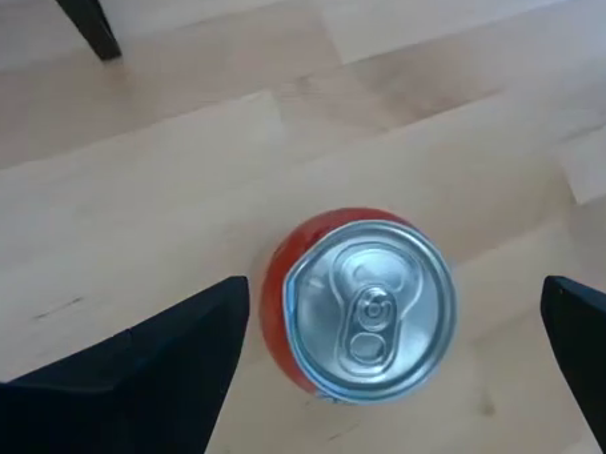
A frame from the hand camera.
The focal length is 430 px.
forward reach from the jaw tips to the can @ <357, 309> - 0.5 inches
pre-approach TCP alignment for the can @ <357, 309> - 0.3 inches to the left, 0.5 inches down
